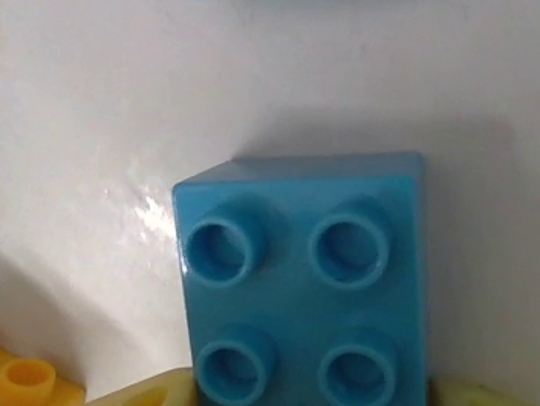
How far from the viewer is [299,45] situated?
0.292 feet

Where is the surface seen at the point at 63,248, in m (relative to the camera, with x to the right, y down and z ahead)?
(-0.037, 0.008, 0.111)

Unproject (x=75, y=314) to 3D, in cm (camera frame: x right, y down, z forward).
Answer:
(-3.6, 2.0, 11.4)

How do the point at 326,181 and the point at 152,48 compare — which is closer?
the point at 326,181

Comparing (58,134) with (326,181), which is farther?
(58,134)

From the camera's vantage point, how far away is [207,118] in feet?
0.316

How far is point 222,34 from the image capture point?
0.092m

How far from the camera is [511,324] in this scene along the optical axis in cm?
8.8

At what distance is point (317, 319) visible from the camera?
0.076 meters

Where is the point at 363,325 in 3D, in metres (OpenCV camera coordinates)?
(0.012, 0.015, 0.075)

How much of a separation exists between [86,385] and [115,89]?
0.184 feet

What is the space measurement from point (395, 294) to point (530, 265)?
26 mm

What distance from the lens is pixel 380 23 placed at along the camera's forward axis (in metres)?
0.084

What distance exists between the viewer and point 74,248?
0.110 m

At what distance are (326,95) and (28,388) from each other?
7.1cm

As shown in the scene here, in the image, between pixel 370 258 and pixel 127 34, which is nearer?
pixel 370 258

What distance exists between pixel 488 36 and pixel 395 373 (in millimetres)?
47

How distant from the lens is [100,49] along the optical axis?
0.100 meters

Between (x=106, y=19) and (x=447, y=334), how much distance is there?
0.074 m

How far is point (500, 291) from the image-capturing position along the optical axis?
87 mm
